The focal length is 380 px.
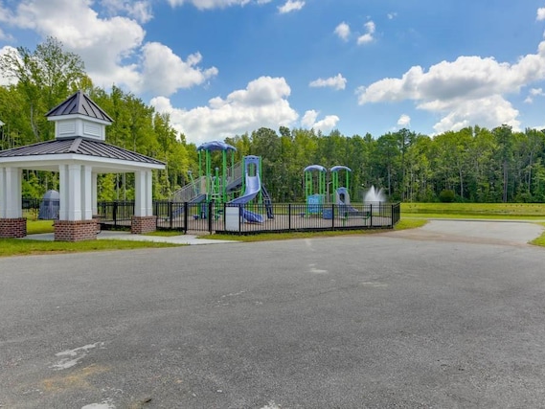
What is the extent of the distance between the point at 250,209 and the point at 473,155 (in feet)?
202

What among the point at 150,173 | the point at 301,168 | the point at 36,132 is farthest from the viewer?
the point at 301,168

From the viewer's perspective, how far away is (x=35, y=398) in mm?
3081

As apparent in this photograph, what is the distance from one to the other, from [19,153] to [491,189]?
72149 millimetres

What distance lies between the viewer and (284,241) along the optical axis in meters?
14.5

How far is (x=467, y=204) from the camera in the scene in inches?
2351

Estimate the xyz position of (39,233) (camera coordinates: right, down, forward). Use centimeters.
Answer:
(-1029, 127, 1679)

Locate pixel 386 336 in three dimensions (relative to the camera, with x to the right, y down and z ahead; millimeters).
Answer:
(1358, 1575, 4507)

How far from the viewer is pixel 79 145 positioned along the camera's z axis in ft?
48.9

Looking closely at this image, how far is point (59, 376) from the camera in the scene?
3470 mm

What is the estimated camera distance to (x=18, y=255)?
10.9 meters

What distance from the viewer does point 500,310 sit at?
5636 millimetres

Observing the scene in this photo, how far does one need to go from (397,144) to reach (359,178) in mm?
9463

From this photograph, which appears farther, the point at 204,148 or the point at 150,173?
the point at 204,148

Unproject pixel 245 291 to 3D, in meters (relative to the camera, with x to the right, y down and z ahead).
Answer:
(-0.47, 1.52, 6.61)

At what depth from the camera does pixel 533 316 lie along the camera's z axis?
5376 millimetres

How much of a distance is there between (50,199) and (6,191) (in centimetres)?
985

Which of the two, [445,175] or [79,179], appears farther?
[445,175]

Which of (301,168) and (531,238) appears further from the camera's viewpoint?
(301,168)

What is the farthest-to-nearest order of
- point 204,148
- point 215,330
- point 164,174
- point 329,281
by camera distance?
point 164,174 > point 204,148 > point 329,281 > point 215,330

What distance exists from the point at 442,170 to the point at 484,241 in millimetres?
60280

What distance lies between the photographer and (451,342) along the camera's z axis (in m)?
4.37

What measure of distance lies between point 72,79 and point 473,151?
66767 mm
